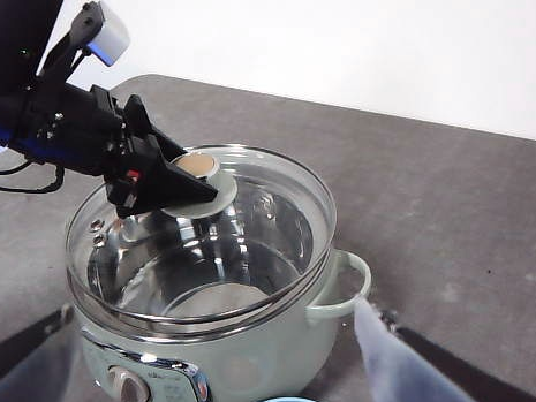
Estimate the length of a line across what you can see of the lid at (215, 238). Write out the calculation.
Real size ≈ 23.8 cm
Edge pixels: (75, 298), (327, 191)
Apparent size = √((327 - 75)² + (298 - 191)²) = 274 px
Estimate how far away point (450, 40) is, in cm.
73.7
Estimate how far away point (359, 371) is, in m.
0.492
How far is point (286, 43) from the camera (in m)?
0.902
